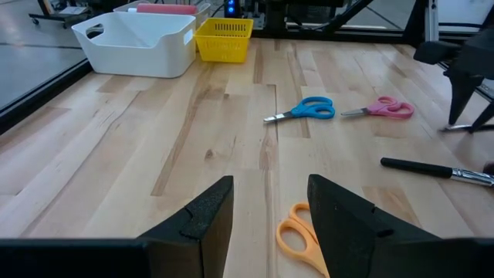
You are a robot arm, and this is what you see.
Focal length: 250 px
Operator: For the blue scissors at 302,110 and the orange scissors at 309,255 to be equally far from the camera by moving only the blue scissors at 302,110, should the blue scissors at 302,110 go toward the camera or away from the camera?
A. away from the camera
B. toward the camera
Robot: B
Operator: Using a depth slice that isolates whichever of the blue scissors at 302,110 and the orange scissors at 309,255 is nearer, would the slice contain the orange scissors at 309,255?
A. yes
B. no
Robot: A
